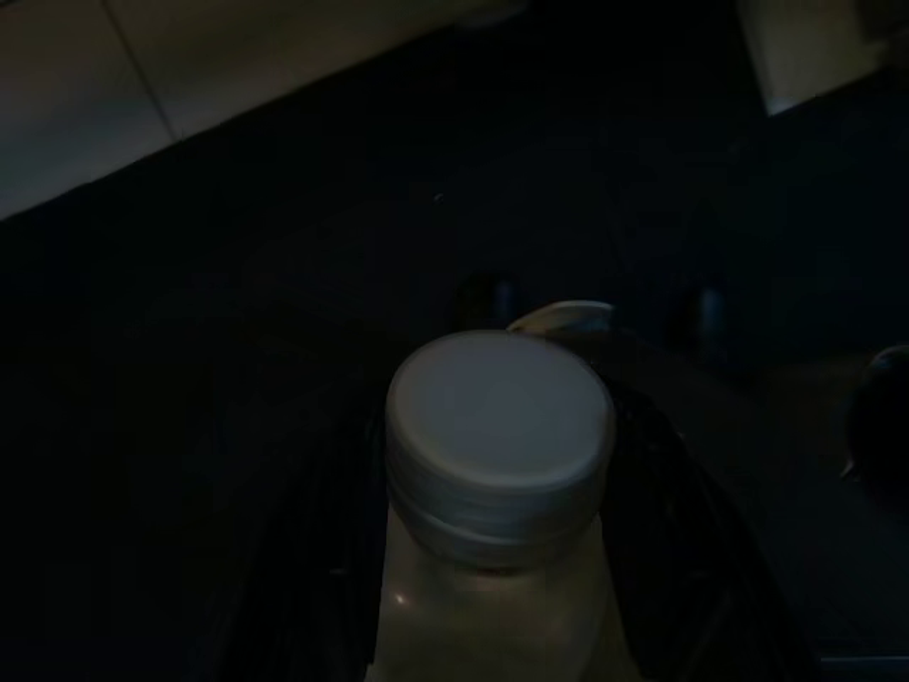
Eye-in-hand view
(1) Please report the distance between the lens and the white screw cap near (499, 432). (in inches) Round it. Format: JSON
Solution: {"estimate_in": 3}
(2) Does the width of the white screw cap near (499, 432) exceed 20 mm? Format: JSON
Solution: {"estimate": true}
